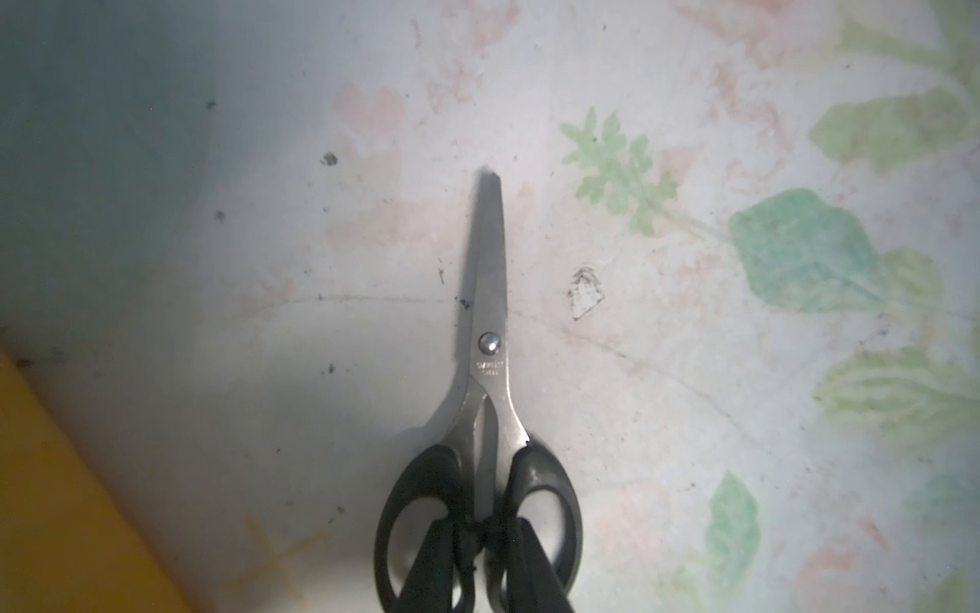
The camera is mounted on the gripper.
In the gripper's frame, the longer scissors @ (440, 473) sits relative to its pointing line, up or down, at 0.014 m up.
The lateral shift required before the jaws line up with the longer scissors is 0.010 m left.
